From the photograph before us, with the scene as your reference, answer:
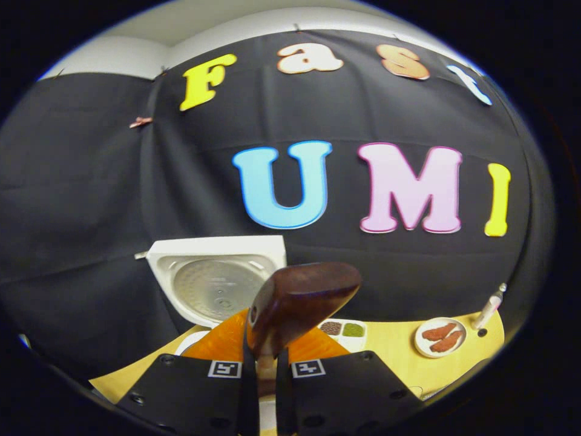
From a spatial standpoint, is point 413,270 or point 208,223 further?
point 208,223

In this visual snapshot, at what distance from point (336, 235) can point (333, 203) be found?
11.2cm

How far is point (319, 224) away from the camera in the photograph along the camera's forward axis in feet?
2.001

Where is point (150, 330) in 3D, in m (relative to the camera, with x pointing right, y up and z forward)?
(-0.766, -0.739, 0.695)

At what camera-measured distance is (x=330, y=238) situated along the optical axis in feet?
1.983

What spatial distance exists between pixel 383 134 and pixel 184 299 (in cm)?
73.0

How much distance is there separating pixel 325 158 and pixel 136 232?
0.940m

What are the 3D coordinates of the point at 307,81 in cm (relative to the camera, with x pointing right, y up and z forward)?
(8.2, 53.1, 50.4)

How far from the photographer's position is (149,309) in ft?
2.408

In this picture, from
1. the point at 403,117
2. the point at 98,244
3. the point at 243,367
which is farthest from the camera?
the point at 98,244

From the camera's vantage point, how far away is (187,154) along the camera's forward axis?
0.705m

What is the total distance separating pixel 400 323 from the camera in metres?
0.485

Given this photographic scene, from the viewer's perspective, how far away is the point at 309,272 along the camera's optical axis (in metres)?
0.070

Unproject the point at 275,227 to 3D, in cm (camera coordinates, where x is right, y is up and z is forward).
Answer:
(-5.3, -3.7, 66.8)

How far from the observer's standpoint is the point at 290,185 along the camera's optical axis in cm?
63.0

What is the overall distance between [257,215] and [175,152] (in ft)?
1.652

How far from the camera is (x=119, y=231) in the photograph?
64.8 centimetres

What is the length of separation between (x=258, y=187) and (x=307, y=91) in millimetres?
431

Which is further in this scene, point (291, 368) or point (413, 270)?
point (413, 270)

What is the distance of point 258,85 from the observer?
0.547 metres

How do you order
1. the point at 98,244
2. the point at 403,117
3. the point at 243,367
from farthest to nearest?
the point at 98,244, the point at 403,117, the point at 243,367

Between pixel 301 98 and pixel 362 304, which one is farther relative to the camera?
pixel 362 304

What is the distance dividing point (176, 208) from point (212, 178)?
244 millimetres
